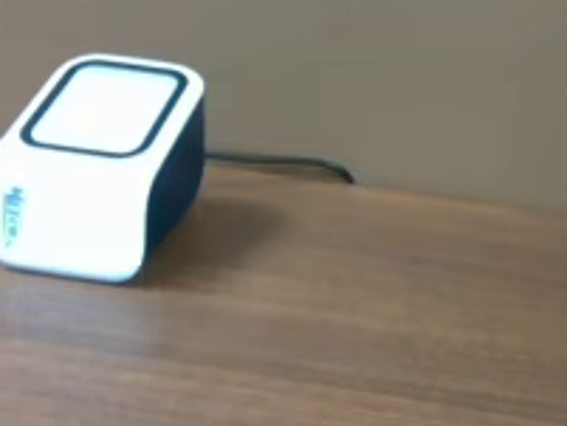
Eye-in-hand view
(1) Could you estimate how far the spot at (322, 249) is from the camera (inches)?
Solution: 21.9in
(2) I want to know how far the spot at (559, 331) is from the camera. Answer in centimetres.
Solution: 47.1cm
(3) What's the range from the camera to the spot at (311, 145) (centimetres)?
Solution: 64.7cm
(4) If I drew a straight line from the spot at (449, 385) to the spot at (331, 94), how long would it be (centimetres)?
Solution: 25.9cm
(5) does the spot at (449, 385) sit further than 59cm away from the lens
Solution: no
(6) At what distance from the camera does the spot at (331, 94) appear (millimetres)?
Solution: 627mm
